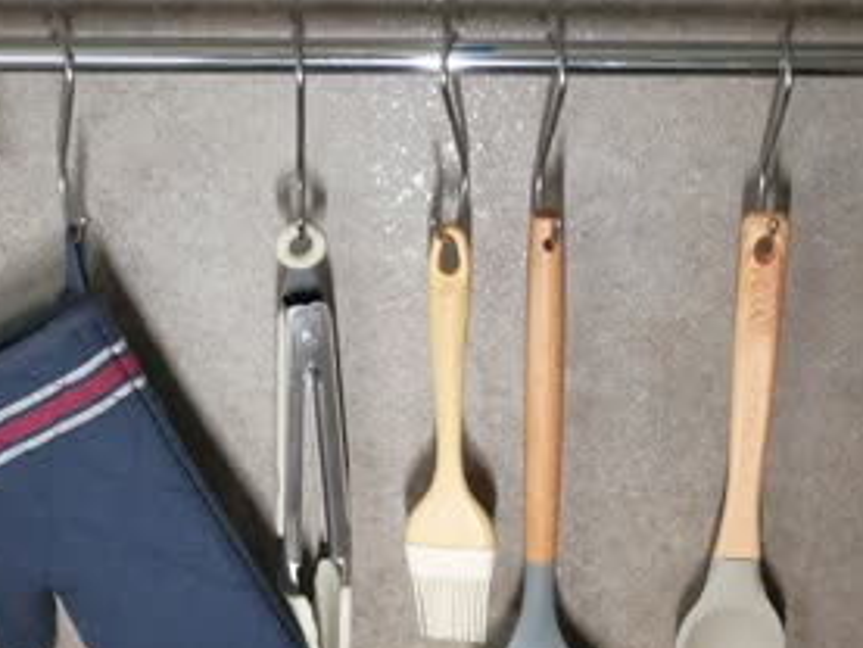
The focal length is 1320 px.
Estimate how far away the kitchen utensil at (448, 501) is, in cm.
71.0
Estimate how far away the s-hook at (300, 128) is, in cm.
64.5
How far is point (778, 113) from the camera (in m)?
0.646
